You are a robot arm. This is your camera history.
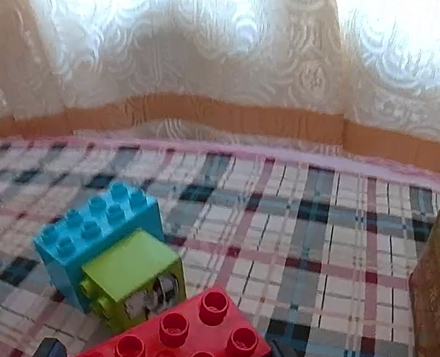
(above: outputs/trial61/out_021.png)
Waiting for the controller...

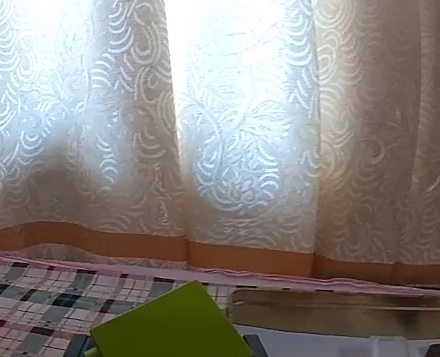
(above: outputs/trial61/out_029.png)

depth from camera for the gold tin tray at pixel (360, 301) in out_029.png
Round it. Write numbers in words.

twenty-six centimetres

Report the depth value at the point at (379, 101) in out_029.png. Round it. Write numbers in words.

thirty-four centimetres

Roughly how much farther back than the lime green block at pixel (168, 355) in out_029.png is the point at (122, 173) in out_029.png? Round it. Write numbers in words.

twenty-seven centimetres

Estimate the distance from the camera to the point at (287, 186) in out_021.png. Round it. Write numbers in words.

twenty-seven centimetres

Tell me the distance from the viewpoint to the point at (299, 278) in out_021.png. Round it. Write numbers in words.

nineteen centimetres

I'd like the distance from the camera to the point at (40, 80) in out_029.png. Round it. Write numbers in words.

thirty-eight centimetres

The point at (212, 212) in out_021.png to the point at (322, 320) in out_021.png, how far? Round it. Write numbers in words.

eleven centimetres

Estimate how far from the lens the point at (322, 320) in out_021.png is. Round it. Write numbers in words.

sixteen centimetres

